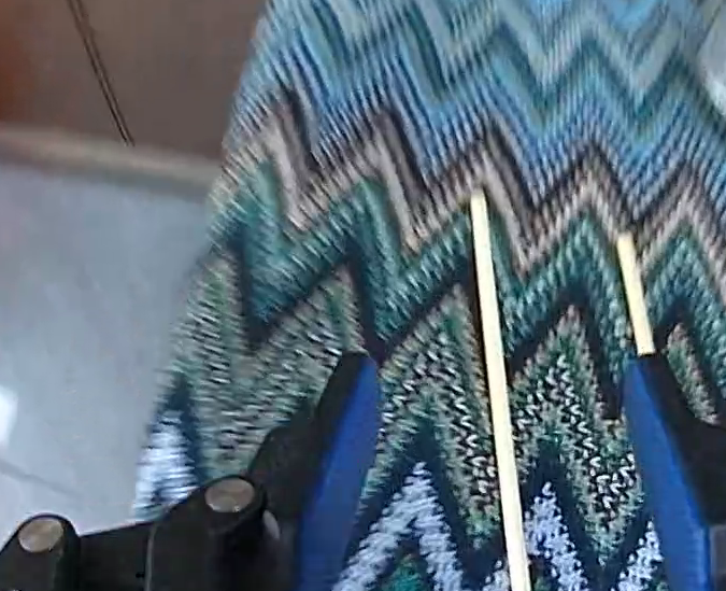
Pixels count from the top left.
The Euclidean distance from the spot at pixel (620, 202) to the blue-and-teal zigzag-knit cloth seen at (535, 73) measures 70 mm.
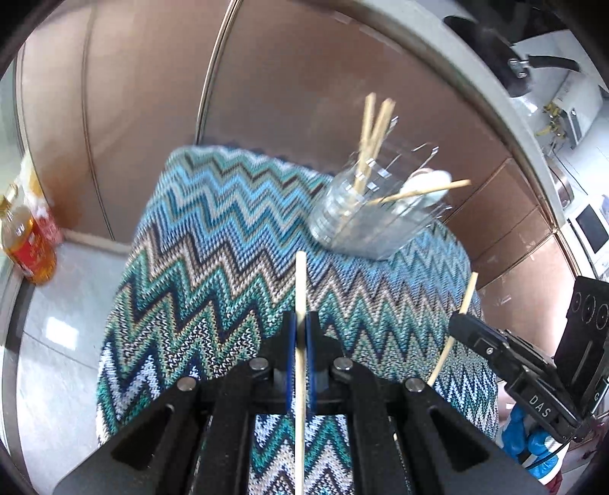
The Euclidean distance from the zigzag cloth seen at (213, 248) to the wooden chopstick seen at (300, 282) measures 145 mm.
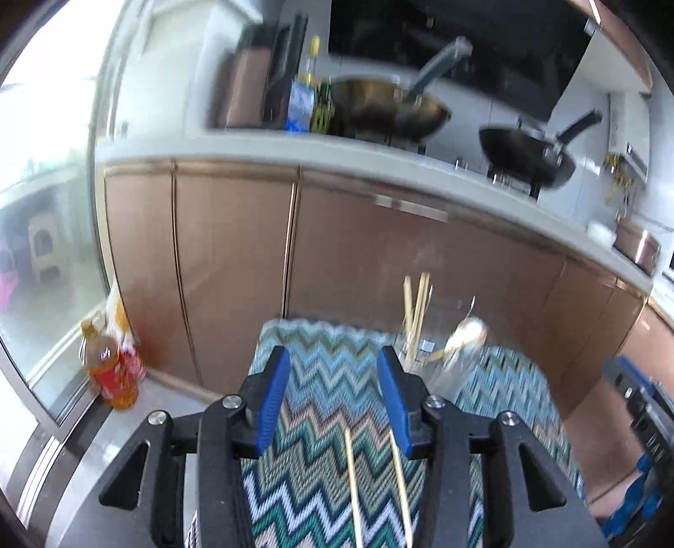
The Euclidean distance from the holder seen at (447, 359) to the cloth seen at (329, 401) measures 180 mm.
